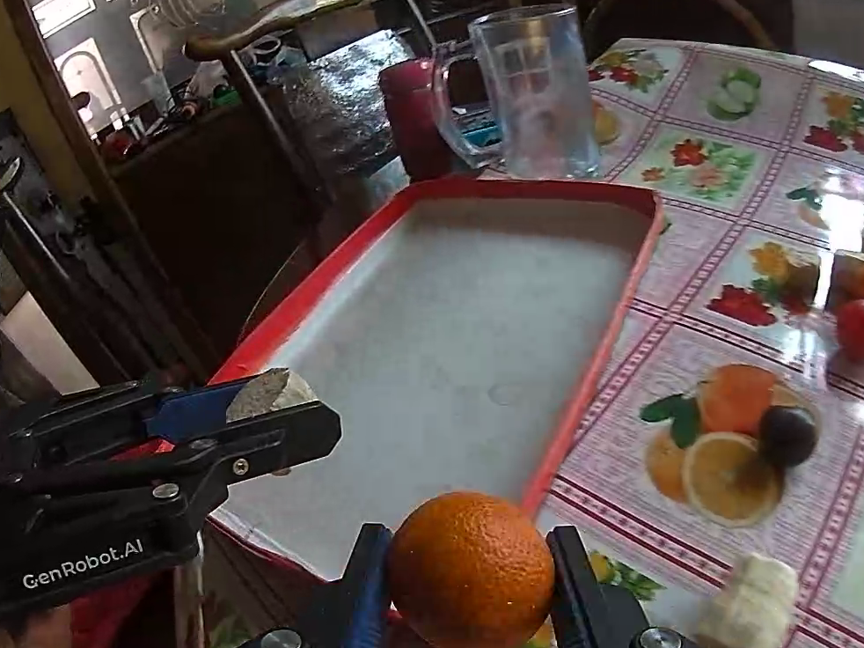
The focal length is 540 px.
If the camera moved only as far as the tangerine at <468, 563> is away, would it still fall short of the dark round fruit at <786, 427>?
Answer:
yes
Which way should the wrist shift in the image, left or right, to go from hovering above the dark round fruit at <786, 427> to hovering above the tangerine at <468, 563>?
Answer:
left
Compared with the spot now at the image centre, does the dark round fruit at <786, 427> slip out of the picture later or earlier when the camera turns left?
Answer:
earlier
